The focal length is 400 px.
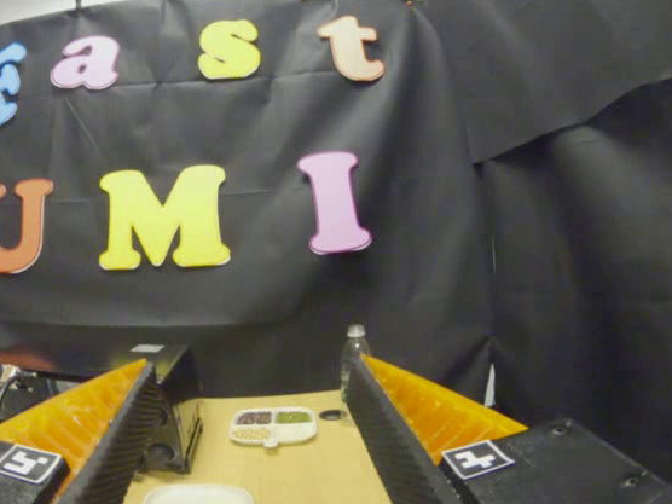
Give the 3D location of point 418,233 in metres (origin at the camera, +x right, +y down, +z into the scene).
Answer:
(0.238, -0.054, 1.079)

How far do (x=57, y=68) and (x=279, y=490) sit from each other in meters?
1.386

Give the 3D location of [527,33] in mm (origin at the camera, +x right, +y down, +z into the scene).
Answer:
(543, -597, 753)

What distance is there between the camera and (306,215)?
1018 mm

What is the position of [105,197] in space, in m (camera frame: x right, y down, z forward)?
(-0.634, -0.165, 0.920)

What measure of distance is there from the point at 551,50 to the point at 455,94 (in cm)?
44.3

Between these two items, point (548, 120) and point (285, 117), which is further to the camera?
point (285, 117)

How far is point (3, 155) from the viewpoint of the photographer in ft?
2.629

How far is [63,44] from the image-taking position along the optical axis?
0.867 meters

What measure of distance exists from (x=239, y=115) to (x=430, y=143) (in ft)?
1.895

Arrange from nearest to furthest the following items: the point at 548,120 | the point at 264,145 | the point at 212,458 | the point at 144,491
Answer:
1. the point at 144,491
2. the point at 212,458
3. the point at 548,120
4. the point at 264,145

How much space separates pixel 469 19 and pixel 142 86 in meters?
1.059

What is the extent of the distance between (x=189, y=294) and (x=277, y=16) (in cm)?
105.6

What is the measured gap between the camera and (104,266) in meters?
0.894

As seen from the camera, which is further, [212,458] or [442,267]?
[442,267]

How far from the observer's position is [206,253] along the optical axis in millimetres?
962

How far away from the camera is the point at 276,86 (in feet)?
3.437

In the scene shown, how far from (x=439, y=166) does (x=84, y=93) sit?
112.0 cm

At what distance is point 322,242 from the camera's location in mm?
1013

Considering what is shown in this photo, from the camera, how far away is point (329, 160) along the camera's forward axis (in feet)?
3.430

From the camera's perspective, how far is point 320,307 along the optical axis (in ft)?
3.280

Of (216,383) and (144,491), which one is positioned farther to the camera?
(216,383)

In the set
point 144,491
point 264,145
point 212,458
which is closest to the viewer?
point 144,491
